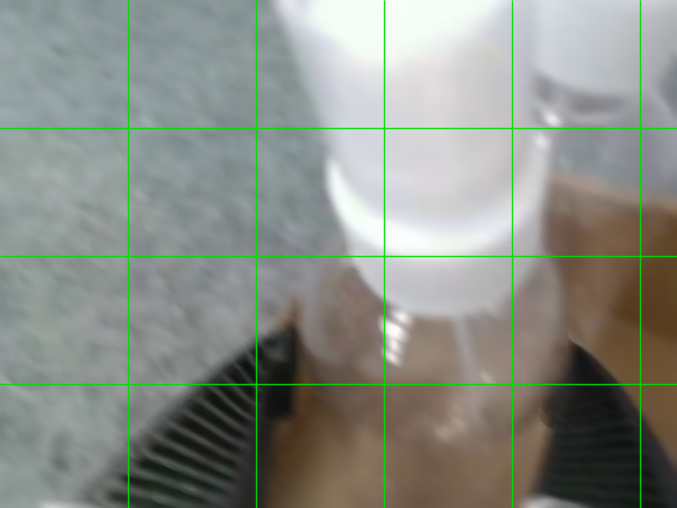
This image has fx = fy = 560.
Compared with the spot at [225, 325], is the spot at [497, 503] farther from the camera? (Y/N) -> N
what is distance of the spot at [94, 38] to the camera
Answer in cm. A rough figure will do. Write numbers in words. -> thirty centimetres
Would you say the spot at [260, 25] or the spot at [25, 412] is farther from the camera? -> the spot at [260, 25]
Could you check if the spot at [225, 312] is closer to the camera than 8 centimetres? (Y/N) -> N
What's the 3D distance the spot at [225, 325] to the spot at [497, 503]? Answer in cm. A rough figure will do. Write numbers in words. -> ten centimetres
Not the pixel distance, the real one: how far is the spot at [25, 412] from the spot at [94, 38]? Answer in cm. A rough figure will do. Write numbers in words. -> twenty-one centimetres
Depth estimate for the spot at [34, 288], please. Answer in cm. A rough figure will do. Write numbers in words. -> twenty-one centimetres
